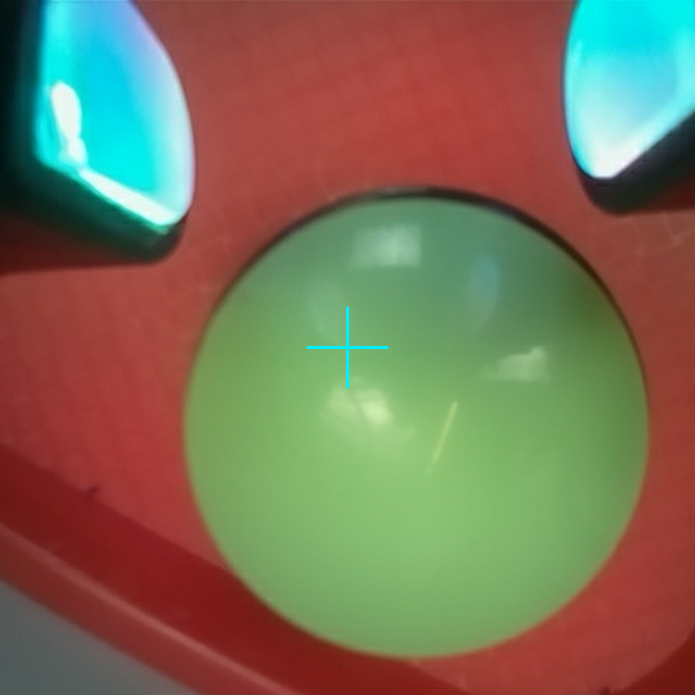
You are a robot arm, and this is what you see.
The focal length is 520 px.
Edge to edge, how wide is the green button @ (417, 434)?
0.069 m
